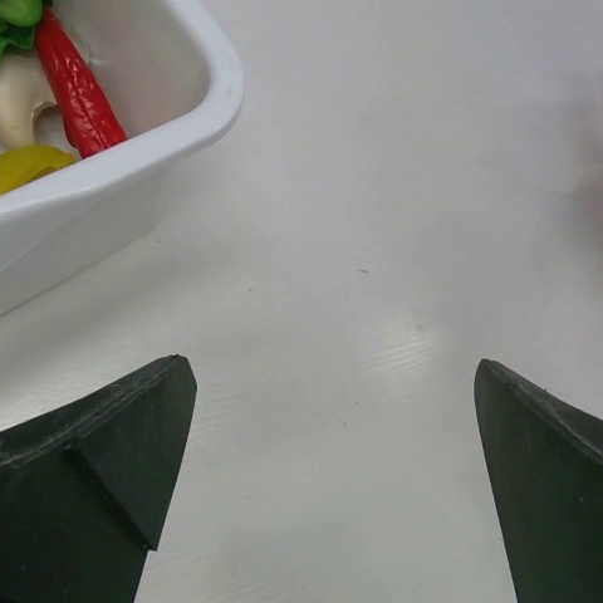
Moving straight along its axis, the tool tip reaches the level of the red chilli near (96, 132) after 20.4 cm.
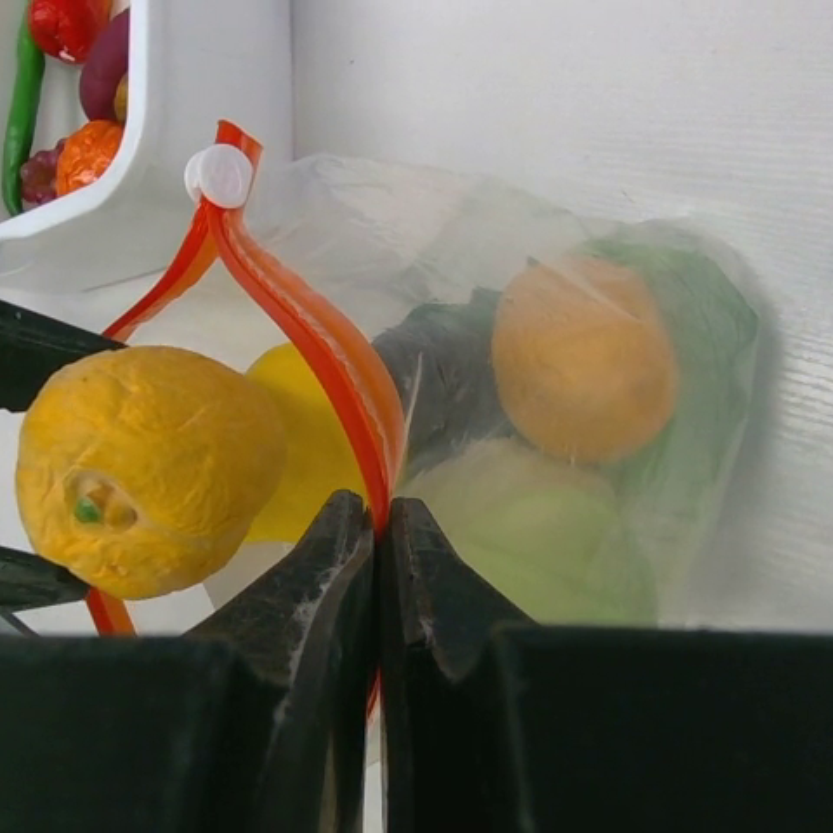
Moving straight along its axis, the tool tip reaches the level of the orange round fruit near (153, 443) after 1.2 cm.
